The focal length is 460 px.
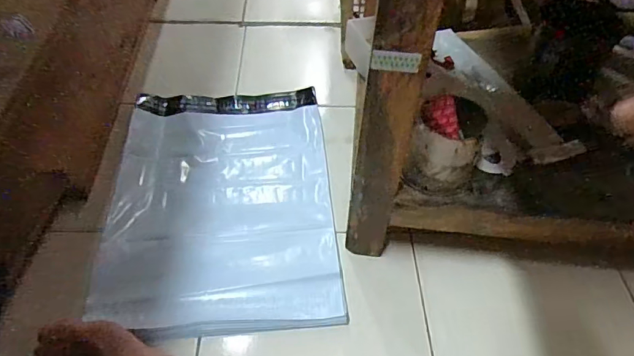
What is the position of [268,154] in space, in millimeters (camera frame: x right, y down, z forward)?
(-86, -43, 819)

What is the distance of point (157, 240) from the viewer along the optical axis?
695 millimetres

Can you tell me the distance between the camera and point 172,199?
2.470 feet

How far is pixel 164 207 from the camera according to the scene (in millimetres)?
740

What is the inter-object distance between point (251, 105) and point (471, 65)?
16.04 inches

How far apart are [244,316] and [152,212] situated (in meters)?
0.235

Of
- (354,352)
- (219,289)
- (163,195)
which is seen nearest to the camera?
(354,352)

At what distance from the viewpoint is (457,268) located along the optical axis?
2.215ft

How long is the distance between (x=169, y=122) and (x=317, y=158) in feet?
0.922

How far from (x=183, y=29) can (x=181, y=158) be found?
19.20 inches

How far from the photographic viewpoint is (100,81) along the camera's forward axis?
0.953 m

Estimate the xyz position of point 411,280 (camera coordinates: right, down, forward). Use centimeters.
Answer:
(13.5, 14.7, 65.9)

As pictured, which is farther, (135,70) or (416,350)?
(135,70)

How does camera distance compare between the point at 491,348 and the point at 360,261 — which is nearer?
the point at 491,348

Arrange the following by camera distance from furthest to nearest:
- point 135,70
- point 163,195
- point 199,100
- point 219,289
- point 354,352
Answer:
point 135,70, point 199,100, point 163,195, point 219,289, point 354,352

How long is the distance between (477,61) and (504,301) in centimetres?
39.4

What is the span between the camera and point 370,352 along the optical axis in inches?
23.13

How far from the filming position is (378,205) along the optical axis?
599mm

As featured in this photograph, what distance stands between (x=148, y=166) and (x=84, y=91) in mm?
267

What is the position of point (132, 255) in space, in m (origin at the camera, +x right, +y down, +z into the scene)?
(-0.266, 0.112, 0.664)

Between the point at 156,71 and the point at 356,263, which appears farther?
the point at 156,71

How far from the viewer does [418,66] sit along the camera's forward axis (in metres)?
0.439

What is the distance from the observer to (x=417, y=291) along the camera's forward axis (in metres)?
0.650
